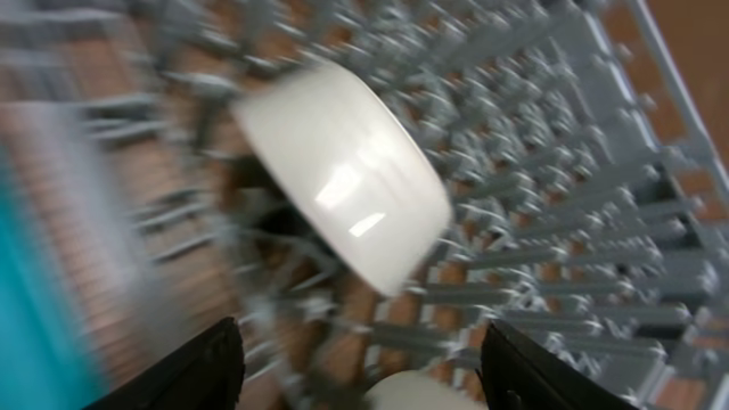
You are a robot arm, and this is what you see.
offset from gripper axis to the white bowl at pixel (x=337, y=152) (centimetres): 1 to the left and 3 up
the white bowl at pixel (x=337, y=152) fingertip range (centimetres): 8
